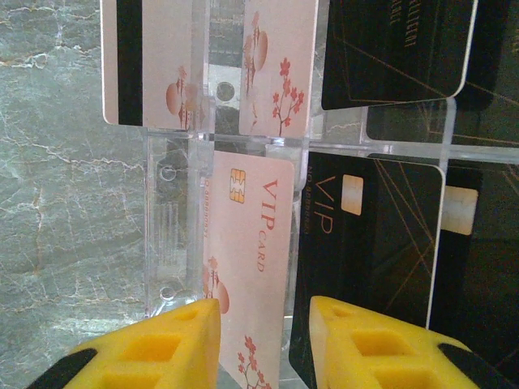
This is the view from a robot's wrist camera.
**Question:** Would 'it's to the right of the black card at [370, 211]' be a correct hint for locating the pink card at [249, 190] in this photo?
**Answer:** no

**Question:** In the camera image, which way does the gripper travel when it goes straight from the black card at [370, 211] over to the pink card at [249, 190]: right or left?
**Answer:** left

